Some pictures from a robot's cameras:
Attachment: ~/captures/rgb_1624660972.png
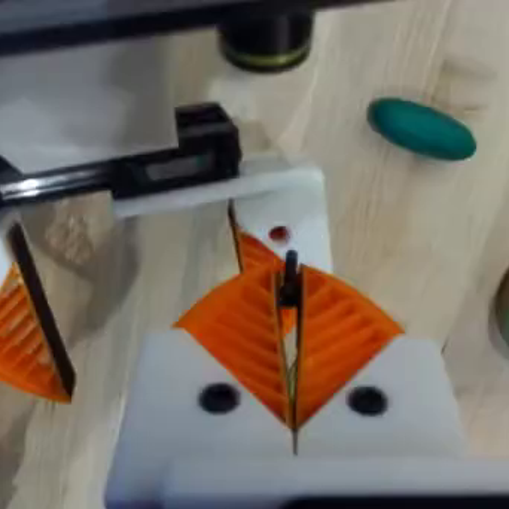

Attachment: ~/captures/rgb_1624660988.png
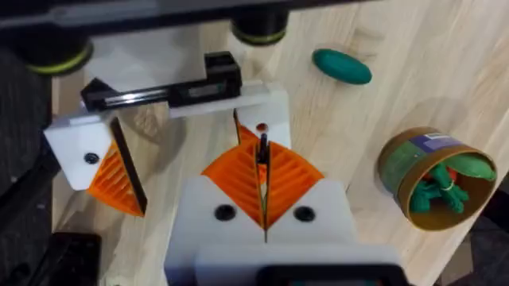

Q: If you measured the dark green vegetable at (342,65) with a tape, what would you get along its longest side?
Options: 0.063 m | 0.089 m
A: 0.089 m
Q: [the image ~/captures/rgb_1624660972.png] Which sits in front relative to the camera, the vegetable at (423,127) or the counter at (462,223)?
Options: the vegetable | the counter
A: the vegetable
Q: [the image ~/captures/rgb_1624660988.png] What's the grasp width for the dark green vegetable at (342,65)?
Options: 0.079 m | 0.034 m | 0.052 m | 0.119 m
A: 0.034 m
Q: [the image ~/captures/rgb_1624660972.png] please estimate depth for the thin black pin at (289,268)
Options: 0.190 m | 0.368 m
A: 0.190 m
